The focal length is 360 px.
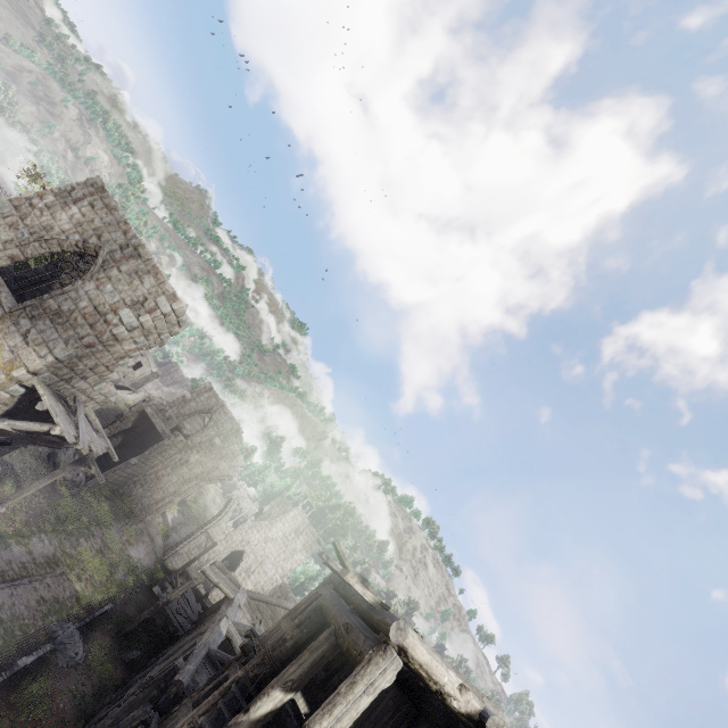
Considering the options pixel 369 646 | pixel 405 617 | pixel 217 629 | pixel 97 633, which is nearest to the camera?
pixel 369 646

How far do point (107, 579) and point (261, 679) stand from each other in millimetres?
18759

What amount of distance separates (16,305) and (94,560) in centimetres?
1660

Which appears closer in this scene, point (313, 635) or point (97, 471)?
point (313, 635)

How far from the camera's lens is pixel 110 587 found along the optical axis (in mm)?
20922

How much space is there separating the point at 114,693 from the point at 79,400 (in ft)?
45.1

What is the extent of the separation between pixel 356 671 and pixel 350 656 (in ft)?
2.25

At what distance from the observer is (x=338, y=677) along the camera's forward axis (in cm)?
1062

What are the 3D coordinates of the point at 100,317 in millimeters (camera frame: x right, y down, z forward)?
(-8766, -1534, 12117)

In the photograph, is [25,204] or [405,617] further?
[405,617]

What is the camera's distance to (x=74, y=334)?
11.7 metres

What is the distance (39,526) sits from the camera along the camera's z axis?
61.8ft

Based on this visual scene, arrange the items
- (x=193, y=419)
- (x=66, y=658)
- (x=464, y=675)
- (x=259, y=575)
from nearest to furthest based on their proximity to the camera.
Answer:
(x=66, y=658) < (x=259, y=575) < (x=193, y=419) < (x=464, y=675)

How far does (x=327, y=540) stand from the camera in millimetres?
74375

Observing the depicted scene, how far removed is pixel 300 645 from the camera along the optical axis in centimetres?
884

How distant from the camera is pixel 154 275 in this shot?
43.1 feet

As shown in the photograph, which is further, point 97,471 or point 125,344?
point 97,471

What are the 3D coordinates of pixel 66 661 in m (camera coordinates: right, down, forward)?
(-12.35, 12.35, 15.12)

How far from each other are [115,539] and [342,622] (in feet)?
80.5

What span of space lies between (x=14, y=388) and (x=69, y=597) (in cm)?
1265

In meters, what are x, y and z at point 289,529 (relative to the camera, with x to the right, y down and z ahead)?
(-6.84, 15.20, 33.44)

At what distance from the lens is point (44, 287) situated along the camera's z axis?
16.1m

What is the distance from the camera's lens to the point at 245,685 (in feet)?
27.0
